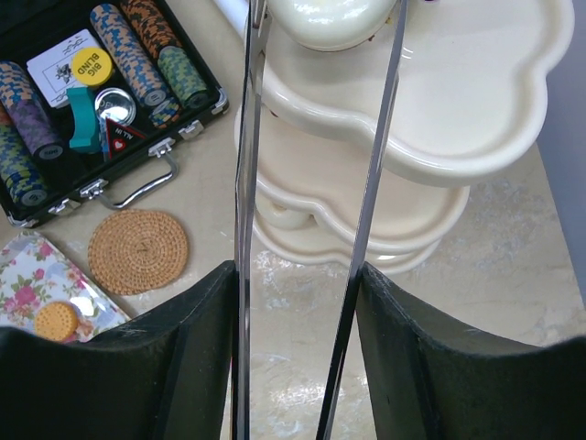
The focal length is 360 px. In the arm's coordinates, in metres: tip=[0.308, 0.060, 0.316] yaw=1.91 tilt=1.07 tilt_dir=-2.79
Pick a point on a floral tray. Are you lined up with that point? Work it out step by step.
Floral tray: at (37, 275)
Going straight down, the gripper lands at: (307, 286)
Offset right in the image: about -0.338 m
Offset up in the image: about 0.014 m
Image right, in the arm's axes = (cos(yaw), sin(yaw)) = (cos(1.91), sin(1.91)) = (-0.333, 0.943)
Image up, in the arm's axes = (-sin(yaw), cos(yaw)) = (-0.943, -0.333)
Move = offset right * image right + offset up * image up = -0.338 * (-0.333, 0.943) + 0.014 * (-0.943, -0.333) = (0.099, -0.323) m
New position = tip + move = (0.308, 0.060) + (0.099, -0.323) = (0.407, -0.263) m
Distance to move = sqrt(0.099^2 + (-0.323)^2) = 0.338 m
Lined up (within 0.02 m)? 0.338 >= 0.02, so no
